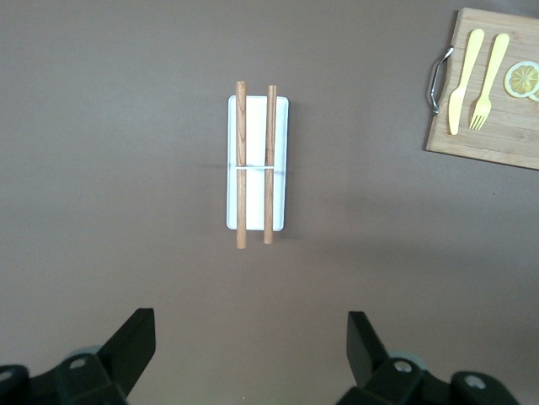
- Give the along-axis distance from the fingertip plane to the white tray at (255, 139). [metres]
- Roughly 0.424 metres.
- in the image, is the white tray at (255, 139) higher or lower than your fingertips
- Higher.
